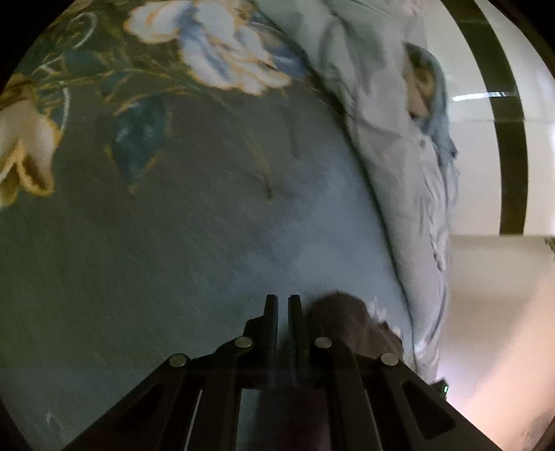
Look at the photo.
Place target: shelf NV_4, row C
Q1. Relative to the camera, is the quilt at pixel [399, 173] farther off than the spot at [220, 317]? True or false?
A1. True

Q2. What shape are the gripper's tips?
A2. Thin, straight prongs

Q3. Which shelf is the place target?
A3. NV_4

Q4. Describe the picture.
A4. A black gripper reaches over dark floral fabric near a dark brown object, with rumpled grey-blue cloth and a white item with a dark band to the right.

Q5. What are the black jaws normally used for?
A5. Gripping and holding objects

